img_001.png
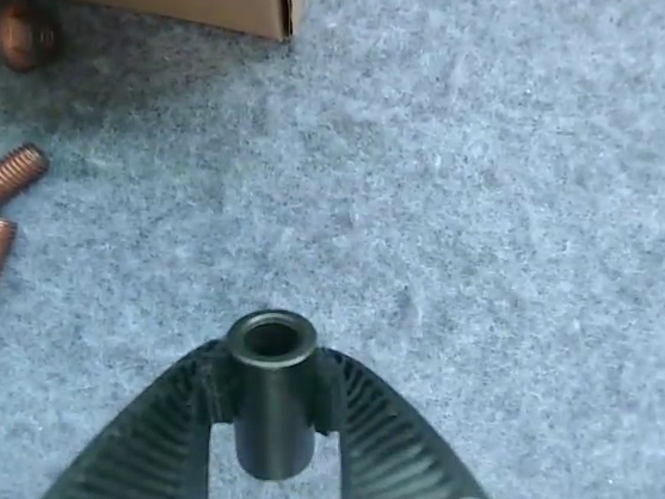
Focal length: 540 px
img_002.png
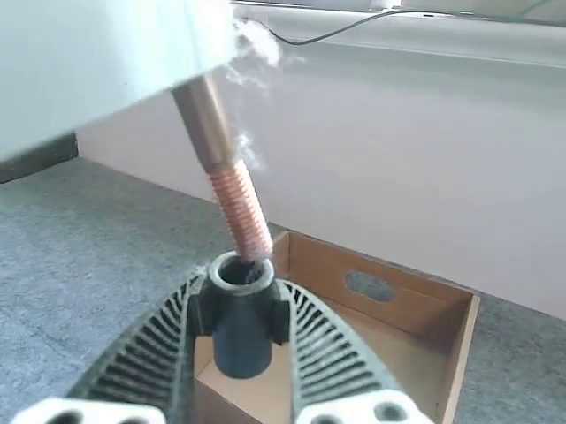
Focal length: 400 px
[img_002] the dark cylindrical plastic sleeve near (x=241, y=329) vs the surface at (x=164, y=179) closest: The dark cylindrical plastic sleeve near (x=241, y=329)
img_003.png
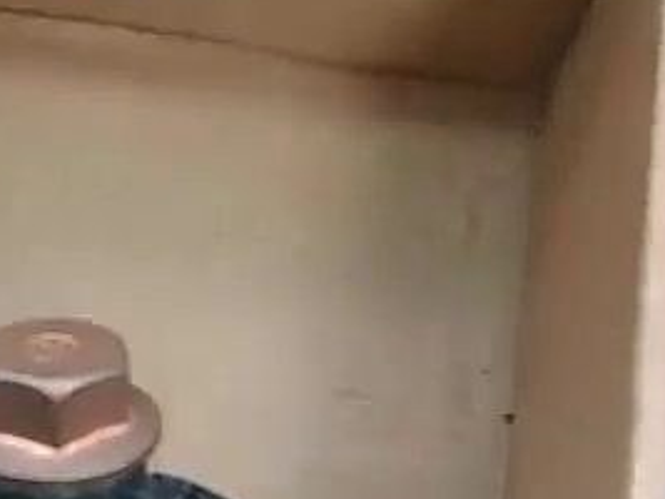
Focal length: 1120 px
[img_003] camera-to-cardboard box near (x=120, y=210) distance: 0.224 metres
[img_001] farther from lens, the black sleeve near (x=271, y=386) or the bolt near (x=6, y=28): The bolt
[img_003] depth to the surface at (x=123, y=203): 0.225 metres
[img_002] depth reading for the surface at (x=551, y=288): 0.414 metres
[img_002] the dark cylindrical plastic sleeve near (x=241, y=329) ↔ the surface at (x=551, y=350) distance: 0.392 metres
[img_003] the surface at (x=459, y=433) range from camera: 0.207 metres
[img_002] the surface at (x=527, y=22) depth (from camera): 0.313 metres
